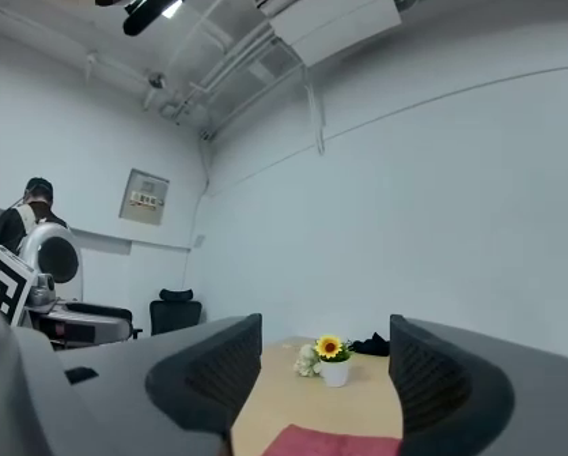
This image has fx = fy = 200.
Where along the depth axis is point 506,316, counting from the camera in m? 0.54
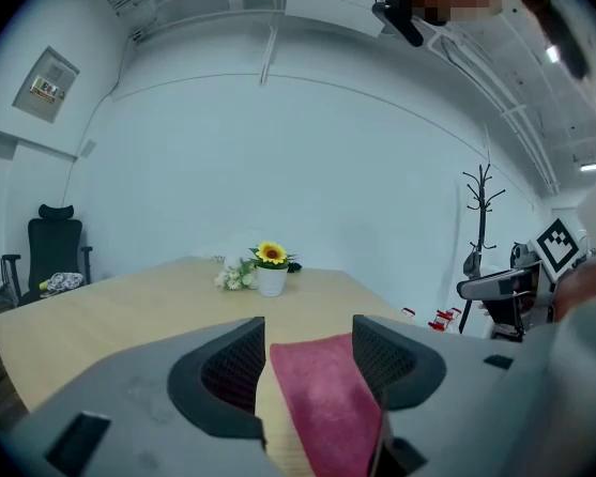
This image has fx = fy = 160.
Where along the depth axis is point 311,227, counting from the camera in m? 0.99
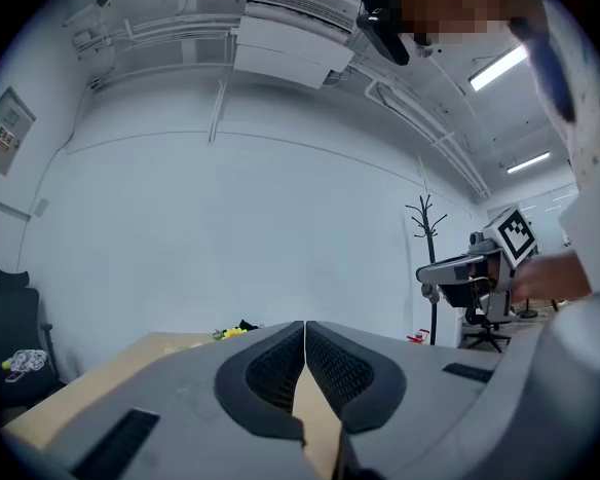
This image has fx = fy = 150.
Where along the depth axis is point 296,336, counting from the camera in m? 0.09
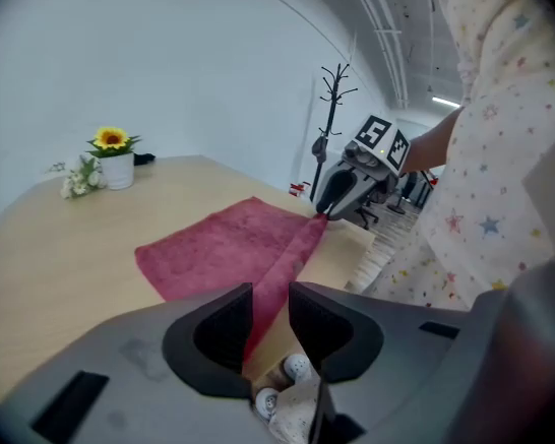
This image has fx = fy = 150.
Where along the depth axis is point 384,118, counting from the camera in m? 0.19
